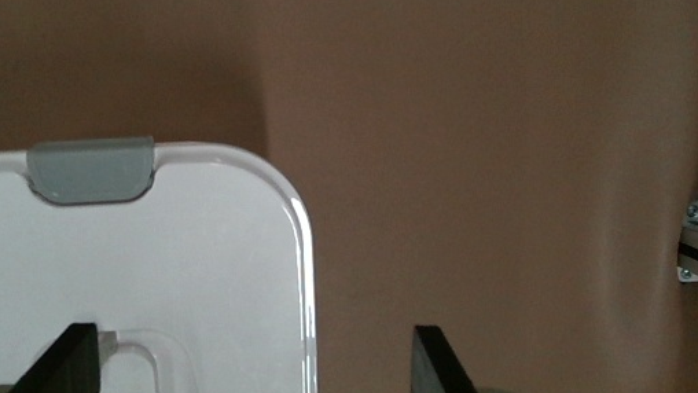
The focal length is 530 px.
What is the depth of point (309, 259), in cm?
30.9
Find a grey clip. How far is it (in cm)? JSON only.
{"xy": [79, 171], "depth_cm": 27.6}
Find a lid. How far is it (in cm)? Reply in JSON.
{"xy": [194, 270], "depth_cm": 29.9}
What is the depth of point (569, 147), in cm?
47.2
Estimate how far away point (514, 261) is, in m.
0.48
